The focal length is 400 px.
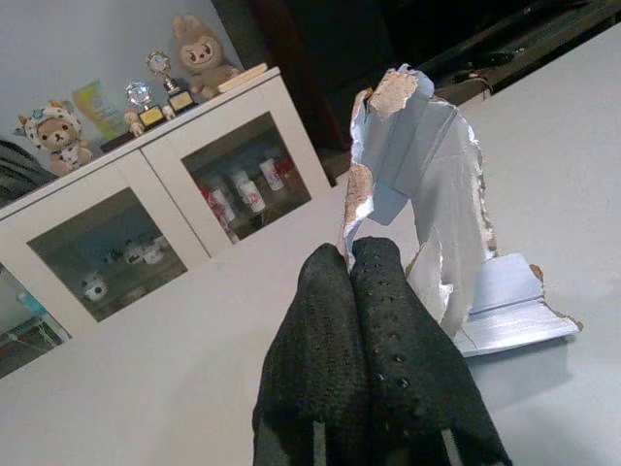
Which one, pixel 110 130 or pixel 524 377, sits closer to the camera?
pixel 524 377

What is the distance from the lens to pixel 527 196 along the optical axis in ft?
1.186

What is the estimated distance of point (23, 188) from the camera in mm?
1035

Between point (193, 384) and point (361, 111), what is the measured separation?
0.298 meters

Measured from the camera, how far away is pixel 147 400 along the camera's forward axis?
1.129ft

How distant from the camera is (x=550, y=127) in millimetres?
455

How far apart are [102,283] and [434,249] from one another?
3.340 feet

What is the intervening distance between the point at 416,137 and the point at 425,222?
28 millimetres

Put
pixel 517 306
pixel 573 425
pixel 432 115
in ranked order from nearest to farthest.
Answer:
pixel 432 115
pixel 573 425
pixel 517 306

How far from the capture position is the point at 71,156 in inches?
39.70

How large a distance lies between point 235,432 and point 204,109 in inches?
30.43

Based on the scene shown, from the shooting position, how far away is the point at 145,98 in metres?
1.056

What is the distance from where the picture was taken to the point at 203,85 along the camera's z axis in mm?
1097

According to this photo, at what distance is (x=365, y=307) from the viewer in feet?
0.232

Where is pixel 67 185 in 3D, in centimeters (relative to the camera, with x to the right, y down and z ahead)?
(-52.6, -9.7, 84.6)

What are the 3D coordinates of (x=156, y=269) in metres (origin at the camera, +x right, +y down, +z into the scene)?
(-0.395, 0.097, 1.000)

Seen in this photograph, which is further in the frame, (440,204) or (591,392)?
(591,392)

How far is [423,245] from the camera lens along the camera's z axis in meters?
0.129

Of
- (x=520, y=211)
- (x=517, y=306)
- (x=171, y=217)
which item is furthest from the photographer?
(x=171, y=217)

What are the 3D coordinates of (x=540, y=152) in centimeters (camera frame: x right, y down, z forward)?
(24.1, -8.3, 41.6)

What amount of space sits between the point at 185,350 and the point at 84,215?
0.643m

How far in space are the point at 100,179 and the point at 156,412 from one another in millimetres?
685

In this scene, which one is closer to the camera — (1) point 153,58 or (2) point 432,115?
(2) point 432,115
